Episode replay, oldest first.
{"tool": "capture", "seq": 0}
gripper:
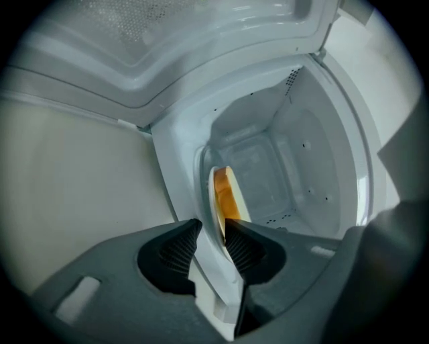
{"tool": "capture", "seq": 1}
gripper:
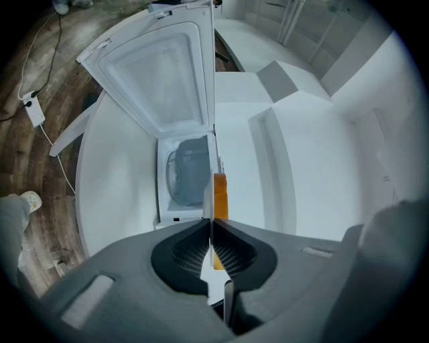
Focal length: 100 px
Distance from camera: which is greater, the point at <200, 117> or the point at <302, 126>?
the point at <302, 126>
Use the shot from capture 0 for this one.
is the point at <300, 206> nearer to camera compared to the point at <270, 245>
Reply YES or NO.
NO
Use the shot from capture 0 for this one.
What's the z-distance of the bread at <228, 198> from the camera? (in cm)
around 12.0 cm
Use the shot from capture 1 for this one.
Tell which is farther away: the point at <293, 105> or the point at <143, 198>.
the point at <293, 105>
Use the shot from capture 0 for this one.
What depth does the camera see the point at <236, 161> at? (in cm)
around 34.6 cm
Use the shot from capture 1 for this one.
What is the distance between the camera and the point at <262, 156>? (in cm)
around 72.8 cm
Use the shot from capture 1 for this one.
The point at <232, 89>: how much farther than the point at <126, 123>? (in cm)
around 39.3 cm
